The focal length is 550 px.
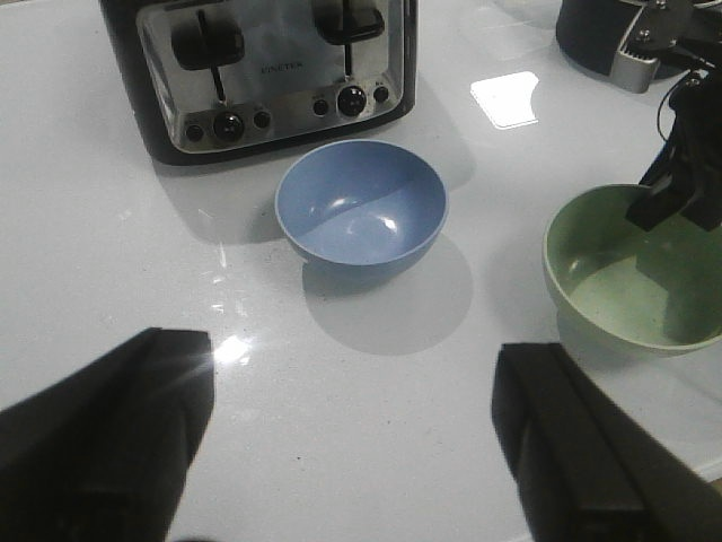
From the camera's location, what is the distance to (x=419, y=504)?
13.48 inches

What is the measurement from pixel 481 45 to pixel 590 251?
1.104 ft

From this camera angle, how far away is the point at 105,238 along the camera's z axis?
48.1 cm

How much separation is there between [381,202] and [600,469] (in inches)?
16.58

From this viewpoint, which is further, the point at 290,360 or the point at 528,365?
the point at 290,360

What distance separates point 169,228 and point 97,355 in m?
0.126

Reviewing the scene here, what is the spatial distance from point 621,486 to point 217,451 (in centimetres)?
33.4

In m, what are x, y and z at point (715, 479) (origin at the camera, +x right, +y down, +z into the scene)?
(0.226, 0.149, 0.355)

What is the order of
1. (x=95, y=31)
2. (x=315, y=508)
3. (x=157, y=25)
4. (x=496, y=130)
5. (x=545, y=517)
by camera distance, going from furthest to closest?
1. (x=95, y=31)
2. (x=496, y=130)
3. (x=157, y=25)
4. (x=315, y=508)
5. (x=545, y=517)

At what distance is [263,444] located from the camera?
0.366 meters

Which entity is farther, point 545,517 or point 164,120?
point 164,120

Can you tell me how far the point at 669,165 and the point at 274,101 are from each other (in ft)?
1.059

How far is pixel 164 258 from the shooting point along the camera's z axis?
1.531 feet

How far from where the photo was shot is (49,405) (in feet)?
0.261

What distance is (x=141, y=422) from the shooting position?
8.4cm

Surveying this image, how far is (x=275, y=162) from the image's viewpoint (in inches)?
21.32

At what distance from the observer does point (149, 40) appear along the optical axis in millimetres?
422

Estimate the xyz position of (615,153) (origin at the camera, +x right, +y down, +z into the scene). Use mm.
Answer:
(247, -90, 543)

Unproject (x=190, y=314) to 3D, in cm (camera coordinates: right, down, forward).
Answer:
(-13.3, 5.3, 43.1)

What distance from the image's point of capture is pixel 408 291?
44.2cm

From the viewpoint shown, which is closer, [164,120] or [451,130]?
[164,120]

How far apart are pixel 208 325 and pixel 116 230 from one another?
0.137 m

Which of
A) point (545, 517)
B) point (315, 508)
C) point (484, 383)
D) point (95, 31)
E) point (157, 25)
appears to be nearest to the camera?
point (545, 517)
